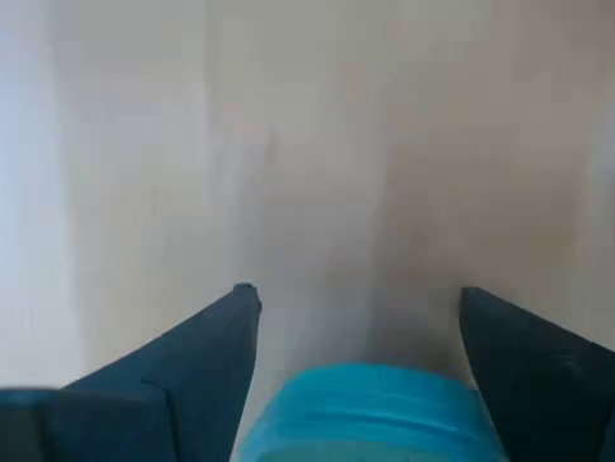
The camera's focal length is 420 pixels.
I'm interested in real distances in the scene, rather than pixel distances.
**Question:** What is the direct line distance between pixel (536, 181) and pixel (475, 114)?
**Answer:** 2.2 centimeters

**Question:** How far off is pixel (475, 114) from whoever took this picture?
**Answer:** 9.9 centimeters

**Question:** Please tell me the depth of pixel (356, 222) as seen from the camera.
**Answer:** 11.2 centimeters

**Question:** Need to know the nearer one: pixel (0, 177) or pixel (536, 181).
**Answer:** pixel (536, 181)

